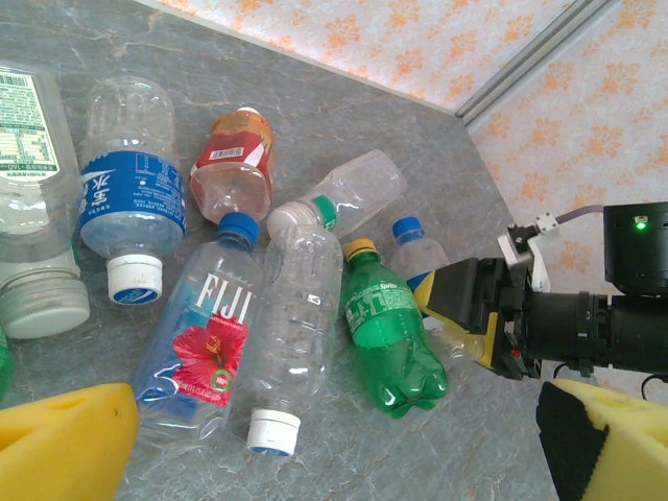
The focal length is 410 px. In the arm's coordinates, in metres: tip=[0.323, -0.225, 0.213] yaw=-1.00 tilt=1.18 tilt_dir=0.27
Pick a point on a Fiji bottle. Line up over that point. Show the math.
Fiji bottle: pixel (204, 334)
Going straight down, the gripper lands at: (128, 488)
Error right in the picture ≈ 0.008 m
Error up in the picture ≈ 0.074 m
Picture right, in the arm's axes = (cos(yaw), sin(yaw)) = (cos(-1.00), sin(-1.00)) = (0.540, -0.841)
Picture up, in the arm's axes = (-sin(yaw), cos(yaw)) = (0.841, 0.540)
Move = error right × picture right + error up × picture up = 0.008 × (0.540, -0.841) + 0.074 × (0.841, 0.540) = (0.067, 0.033) m
Target = tip + move = (0.323, -0.225) + (0.067, 0.033) = (0.390, -0.192) m
Distance to move = √(0.067² + 0.033²) = 0.075 m
Lined up to begin with (within 0.02 m)? 0.075 ≥ 0.02, so no
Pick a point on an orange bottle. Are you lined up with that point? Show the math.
Orange bottle: pixel (235, 162)
Going straight down, the gripper lands at: (128, 488)
Error right in the picture ≈ 0.001 m
Error up in the picture ≈ 0.199 m
Picture right, in the arm's axes = (cos(yaw), sin(yaw)) = (cos(-1.00), sin(-1.00)) = (0.540, -0.841)
Picture up, in the arm's axes = (-sin(yaw), cos(yaw)) = (0.841, 0.540)
Move = error right × picture right + error up × picture up = 0.001 × (0.540, -0.841) + 0.199 × (0.841, 0.540) = (0.168, 0.107) m
Target = tip + move = (0.323, -0.225) + (0.168, 0.107) = (0.491, -0.118) m
Distance to move = √(0.168² + 0.107²) = 0.199 m
Lined up (within 0.02 m)? 0.199 ≥ 0.02, so no
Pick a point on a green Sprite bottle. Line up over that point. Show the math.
Green Sprite bottle: pixel (391, 334)
Going straight down, the gripper lands at: (128, 488)
Error right in the picture ≈ 0.154 m
Error up in the picture ≈ 0.113 m
Picture right, in the arm's axes = (cos(yaw), sin(yaw)) = (cos(-1.00), sin(-1.00)) = (0.540, -0.841)
Picture up, in the arm's axes = (-sin(yaw), cos(yaw)) = (0.841, 0.540)
Move = error right × picture right + error up × picture up = 0.154 × (0.540, -0.841) + 0.113 × (0.841, 0.540) = (0.178, -0.068) m
Target = tip + move = (0.323, -0.225) + (0.178, -0.068) = (0.501, -0.293) m
Distance to move = √(0.178² + (-0.068)²) = 0.191 m
Lined up to begin with (within 0.02 m)? 0.191 ≥ 0.02, so no
